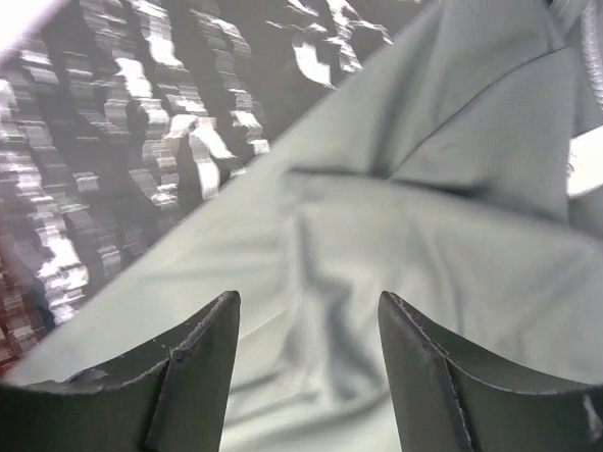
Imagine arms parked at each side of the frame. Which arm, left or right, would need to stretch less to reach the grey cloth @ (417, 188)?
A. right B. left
A
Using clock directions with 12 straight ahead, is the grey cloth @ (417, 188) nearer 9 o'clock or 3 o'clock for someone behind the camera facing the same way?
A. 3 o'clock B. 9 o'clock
A
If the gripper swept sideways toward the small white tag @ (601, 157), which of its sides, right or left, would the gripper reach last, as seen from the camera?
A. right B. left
A
